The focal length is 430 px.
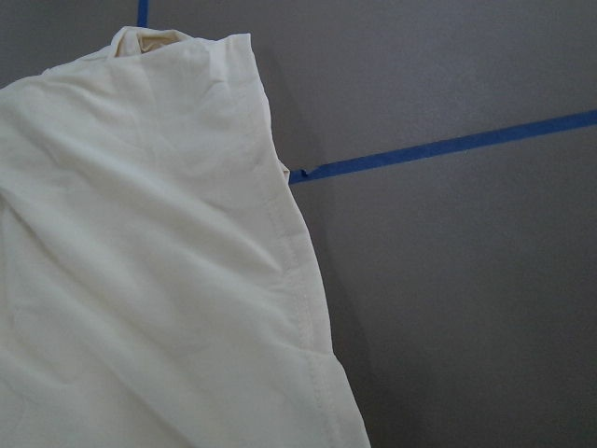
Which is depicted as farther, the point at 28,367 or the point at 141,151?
the point at 141,151

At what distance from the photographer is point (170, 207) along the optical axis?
0.295 meters

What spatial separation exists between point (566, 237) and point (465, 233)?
0.178ft

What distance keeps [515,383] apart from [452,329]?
39 mm

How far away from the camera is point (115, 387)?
0.823ft

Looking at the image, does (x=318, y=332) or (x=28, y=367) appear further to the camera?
(x=28, y=367)

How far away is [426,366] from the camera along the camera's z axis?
0.776 ft

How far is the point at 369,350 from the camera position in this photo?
0.246m

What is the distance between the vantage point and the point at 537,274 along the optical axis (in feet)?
0.793

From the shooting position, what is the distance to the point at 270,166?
286 millimetres

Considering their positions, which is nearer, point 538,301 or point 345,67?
point 538,301

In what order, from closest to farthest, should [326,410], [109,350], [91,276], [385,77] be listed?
[326,410] < [109,350] < [91,276] < [385,77]

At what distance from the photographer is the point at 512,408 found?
221mm

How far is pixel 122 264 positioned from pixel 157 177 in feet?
0.217

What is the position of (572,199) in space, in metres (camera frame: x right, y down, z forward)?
(0.160, -0.014, 0.253)

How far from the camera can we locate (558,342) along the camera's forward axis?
22.7 centimetres

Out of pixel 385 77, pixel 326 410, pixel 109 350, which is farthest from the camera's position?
pixel 385 77

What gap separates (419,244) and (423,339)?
0.056 m

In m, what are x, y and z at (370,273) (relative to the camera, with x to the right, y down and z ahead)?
(0.043, 0.031, 0.263)

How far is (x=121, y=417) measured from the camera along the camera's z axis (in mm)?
244

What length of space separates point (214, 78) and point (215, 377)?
0.215 metres

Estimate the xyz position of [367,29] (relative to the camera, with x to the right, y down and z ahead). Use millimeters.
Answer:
(52, -149, 334)
